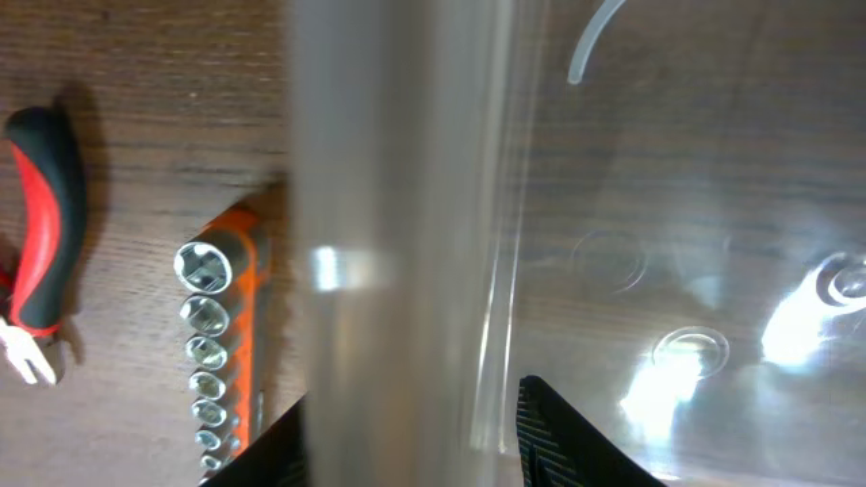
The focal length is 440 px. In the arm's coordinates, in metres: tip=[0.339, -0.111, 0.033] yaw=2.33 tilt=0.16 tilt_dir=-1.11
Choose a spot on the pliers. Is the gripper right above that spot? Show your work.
Pliers: at (41, 135)
Where the gripper would land: (453, 295)
Gap right in the image ≈ -0.115 m
Gap up in the image ≈ 0.047 m
Image right, in the arm's axes = (cos(yaw), sin(yaw)) = (cos(2.33), sin(2.33)) = (-0.688, 0.725)
Image up, in the arm's axes = (-sin(yaw), cos(yaw)) = (-0.725, -0.688)
Move = gap right × image right + gap up × image up = -0.115 × (-0.688, 0.725) + 0.047 × (-0.725, -0.688) = (0.045, -0.116) m
Goal = tip + move = (0.339, -0.111) + (0.045, -0.116) = (0.384, -0.227) m
Distance to move = √(0.045² + (-0.116)²) = 0.124 m
Lined up (within 0.02 m)? 0.124 ≥ 0.02, so no
